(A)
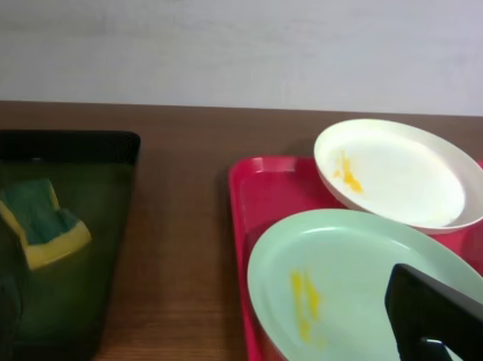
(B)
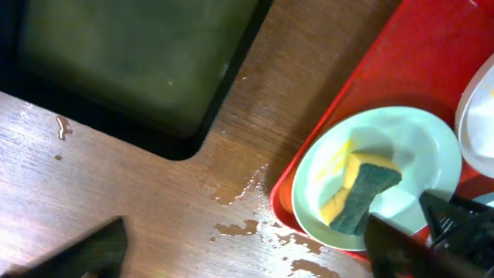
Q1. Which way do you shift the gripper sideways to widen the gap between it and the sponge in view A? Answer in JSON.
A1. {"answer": "right"}

